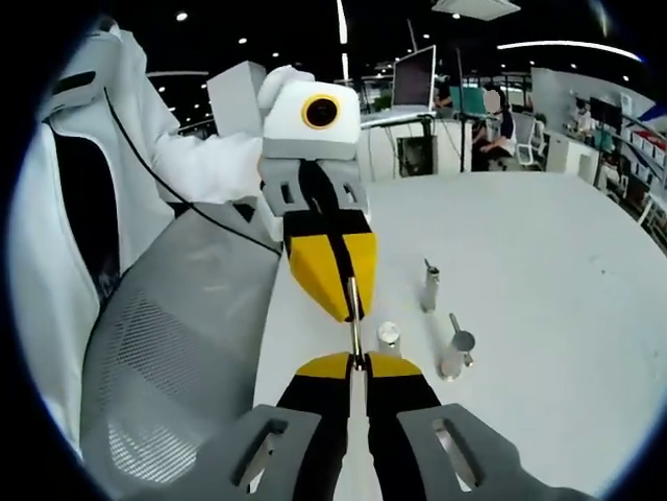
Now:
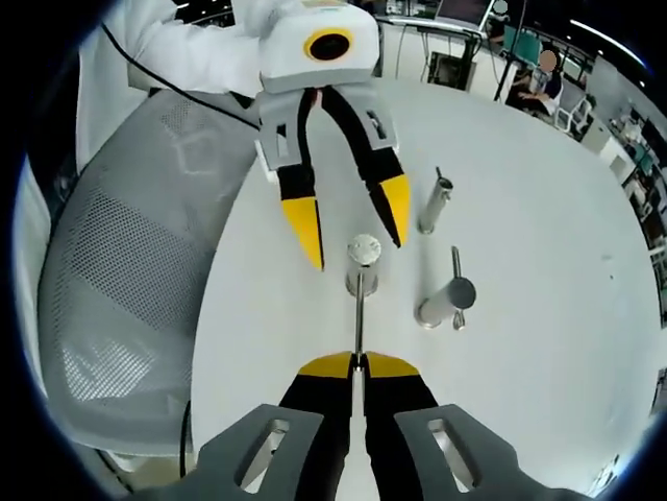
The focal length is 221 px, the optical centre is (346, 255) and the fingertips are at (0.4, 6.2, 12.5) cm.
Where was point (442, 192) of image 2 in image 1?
[432, 277]
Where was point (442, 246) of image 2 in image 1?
[444, 318]
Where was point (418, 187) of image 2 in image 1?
[415, 278]
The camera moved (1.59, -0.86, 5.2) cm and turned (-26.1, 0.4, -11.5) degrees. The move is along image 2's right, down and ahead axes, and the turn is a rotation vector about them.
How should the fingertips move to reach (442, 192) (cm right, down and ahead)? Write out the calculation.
Same point in image 1: (432, 277)
Lens distortion: small
Without the rotation = (432, 277) rotated by (26.1, -0.4, 11.5) degrees = (438, 192)
Shift in x = 438 - 442 = -4 px, too small to triangulate
Depth by eye ≈ 15.0 cm
Right of the camera ≈ 7.2 cm
Down from the camera ≈ -4.7 cm
Offset = (right, down, depth) - fingertips = (7.2, -4.7, 15.0) - (0.4, 6.2, 12.5) = (6.8, -10.9, 2.5) cm
Would the fingertips close on that exact spot? no
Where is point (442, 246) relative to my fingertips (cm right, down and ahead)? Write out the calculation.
Same point in image 1: (444, 318)
Lens distortion: too large to triangulate
Depth by eye ≈ 19.5 cm
Right of the camera ≈ 9.1 cm
Down from the camera ≈ -0.8 cm
Offset = (right, down, depth) - fingertips = (9.1, -0.8, 19.5) - (0.4, 6.2, 12.5) = (8.7, -7.0, 7.0) cm
Would the fingertips close on that exact spot? no
